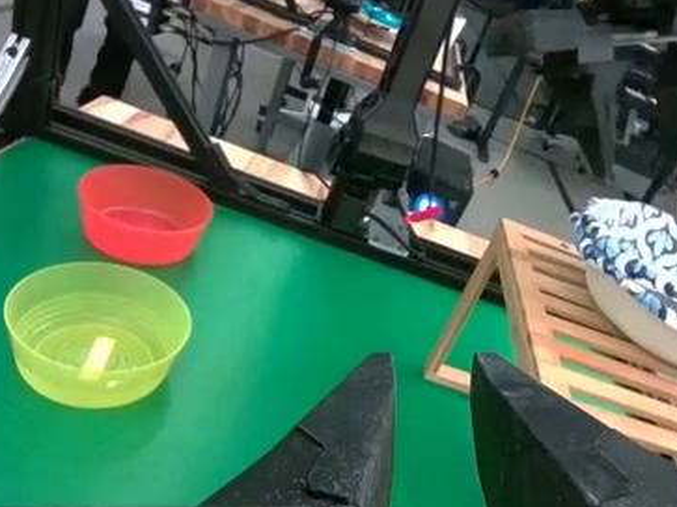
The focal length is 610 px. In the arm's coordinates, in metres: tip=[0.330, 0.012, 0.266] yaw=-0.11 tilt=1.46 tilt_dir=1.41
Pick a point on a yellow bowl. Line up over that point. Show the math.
Yellow bowl: at (99, 323)
Going straight down, the gripper lands: below the image
Error right in the image ~ -0.153 m
Error up in the image ~ 0.321 m
Image right, in the arm's axes = (cos(yaw), sin(yaw)) = (cos(-0.11), sin(-0.11)) = (0.994, -0.110)
Image up, in the arm's axes = (-sin(yaw), cos(yaw)) = (0.110, 0.994)
Move = error right * image right + error up * image up = -0.153 * (0.994, -0.110) + 0.321 * (0.110, 0.994) = (-0.117, 0.336) m
New position = tip + move = (0.330, 0.012) + (-0.117, 0.336) = (0.213, 0.348) m
Distance to move = sqrt((-0.117)**2 + 0.336**2) = 0.356 m
Lined up already (within 0.02 m)? 0.356 >= 0.02, so no
